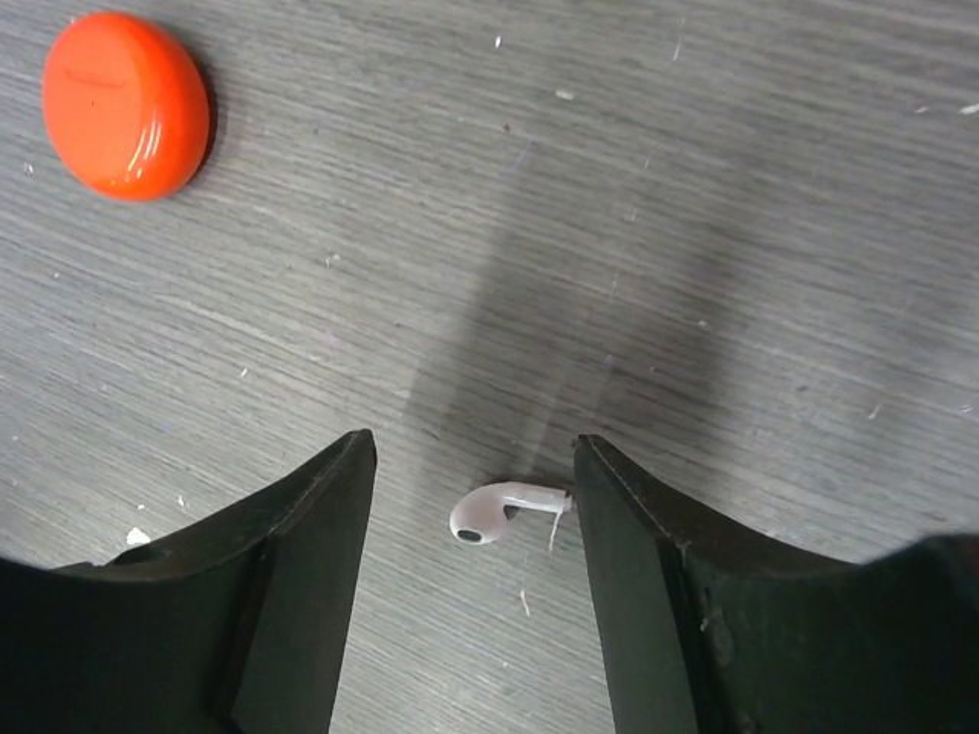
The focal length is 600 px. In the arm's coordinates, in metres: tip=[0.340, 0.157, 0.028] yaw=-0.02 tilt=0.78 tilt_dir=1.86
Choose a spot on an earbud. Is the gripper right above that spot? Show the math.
Earbud: pixel (478, 520)
Going straight down, the gripper lands at: (491, 430)
Offset right in the picture ≈ -0.002 m
Offset up in the picture ≈ -0.022 m
Picture right, in the arm's axes = (cos(yaw), sin(yaw)) = (cos(-0.02), sin(-0.02)) = (1.000, -0.020)
Picture up, in the arm's axes = (-sin(yaw), cos(yaw)) = (0.020, 1.000)
Move = offset right * picture right + offset up * picture up = -0.002 * (1.000, -0.020) + (-0.022) * (0.020, 1.000) = (-0.002, -0.022) m
Goal = tip + move = (0.340, 0.157) + (-0.002, -0.022) = (0.338, 0.135) m
Distance to move = sqrt((-0.002)^2 + (-0.022)^2) = 0.022 m
Lined up (within 0.02 m)? 0.022 >= 0.02, so no
